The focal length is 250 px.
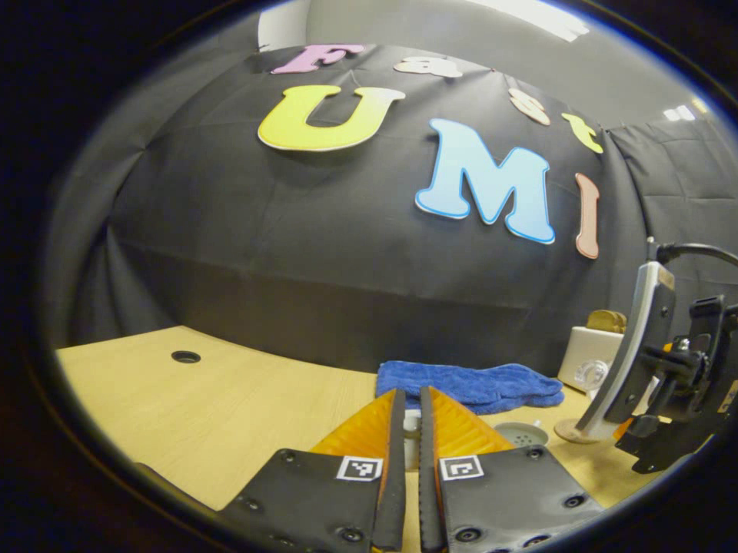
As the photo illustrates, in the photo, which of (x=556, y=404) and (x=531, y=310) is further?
(x=531, y=310)

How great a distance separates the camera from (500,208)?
1.633ft

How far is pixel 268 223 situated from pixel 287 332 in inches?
10.41

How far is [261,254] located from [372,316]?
27.4cm

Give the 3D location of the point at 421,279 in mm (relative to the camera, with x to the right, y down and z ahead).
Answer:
(106, 6, 488)

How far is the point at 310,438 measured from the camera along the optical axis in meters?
0.22

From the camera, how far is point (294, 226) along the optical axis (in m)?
0.49

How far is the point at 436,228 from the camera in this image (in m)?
0.49

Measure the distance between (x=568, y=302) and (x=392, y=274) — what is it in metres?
0.49

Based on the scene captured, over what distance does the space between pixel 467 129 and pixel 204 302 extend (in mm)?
839

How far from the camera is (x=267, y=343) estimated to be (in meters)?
0.49

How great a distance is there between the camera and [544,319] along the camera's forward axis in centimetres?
48.9

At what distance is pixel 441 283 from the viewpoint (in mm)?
488

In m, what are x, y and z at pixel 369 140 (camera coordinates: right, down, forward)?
(-0.013, -0.374, 0.511)

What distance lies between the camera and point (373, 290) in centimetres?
48.6

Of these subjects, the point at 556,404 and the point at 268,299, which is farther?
the point at 268,299

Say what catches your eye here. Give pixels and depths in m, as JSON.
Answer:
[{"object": "toaster", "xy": [593, 357], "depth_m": 0.339}]

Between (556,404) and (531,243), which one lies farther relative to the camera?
(531,243)
